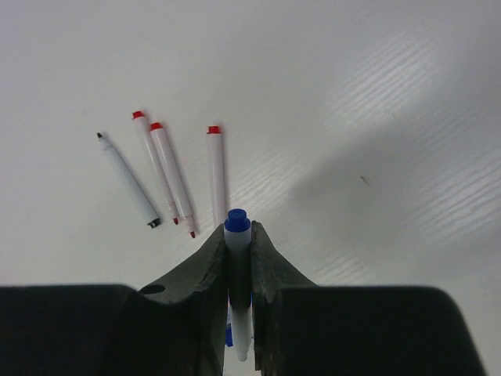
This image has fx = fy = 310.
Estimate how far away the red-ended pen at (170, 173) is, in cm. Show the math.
Real size ≈ 8.8 cm
Edges: (154, 123), (192, 236)
Size in pixels = √((192 − 154)² + (236 − 123)²) = 119 px
Distance = focal length × real size ÷ size in pixels = 310 × 8.8 ÷ 119 = 22.9 cm
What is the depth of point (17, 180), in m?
0.29
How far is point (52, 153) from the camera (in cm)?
26.6
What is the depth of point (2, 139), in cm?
28.4
